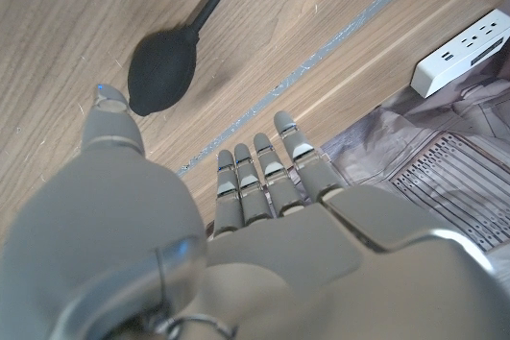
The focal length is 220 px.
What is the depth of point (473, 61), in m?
0.41
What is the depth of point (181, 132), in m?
0.32
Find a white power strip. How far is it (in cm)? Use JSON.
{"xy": [476, 43], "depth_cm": 38.4}
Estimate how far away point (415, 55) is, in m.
0.40
